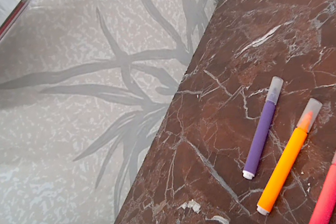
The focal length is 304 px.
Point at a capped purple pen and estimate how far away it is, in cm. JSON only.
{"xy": [262, 133], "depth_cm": 39.5}
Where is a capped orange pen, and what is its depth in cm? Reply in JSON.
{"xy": [287, 160], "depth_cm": 34.2}
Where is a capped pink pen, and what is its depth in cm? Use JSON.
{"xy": [327, 203], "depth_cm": 28.3}
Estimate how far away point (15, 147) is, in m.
0.566
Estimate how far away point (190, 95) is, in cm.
62.1
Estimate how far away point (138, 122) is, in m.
0.697
